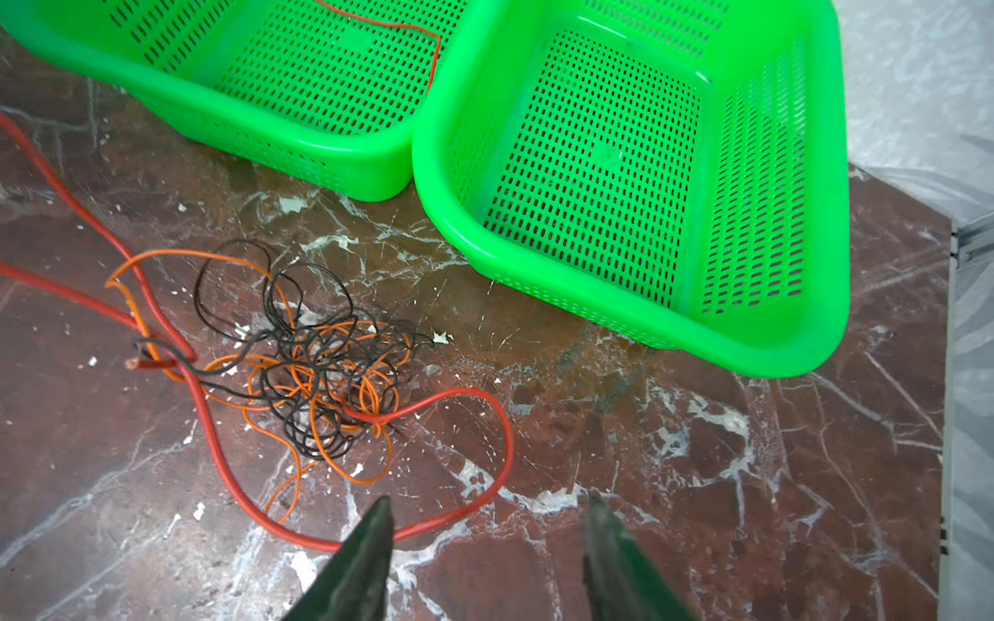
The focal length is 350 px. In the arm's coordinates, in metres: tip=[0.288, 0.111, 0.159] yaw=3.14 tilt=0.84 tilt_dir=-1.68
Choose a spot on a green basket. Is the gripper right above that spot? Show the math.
Green basket: at (633, 177)
Spot straight below the gripper: (453, 478)
Error right in the picture ≈ 0.160 m
Error up in the picture ≈ 0.236 m
Picture right, in the arm's axes = (cos(yaw), sin(yaw)) = (cos(3.14), sin(3.14)) = (-1.000, 0.002)
Picture up, in the arm's axes = (-sin(yaw), cos(yaw)) = (-0.002, -1.000)
Move = error right × picture right + error up × picture up = 0.160 × (-1.000, 0.002) + 0.236 × (-0.002, -1.000) = (-0.160, -0.236) m
New position = tip + move = (0.288, 0.111) + (-0.160, -0.236) = (0.128, -0.125) m
Length of the move = √((-0.160)² + (-0.236)²) = 0.285 m
Lined up (within 0.02 m)? 0.285 ≥ 0.02, so no
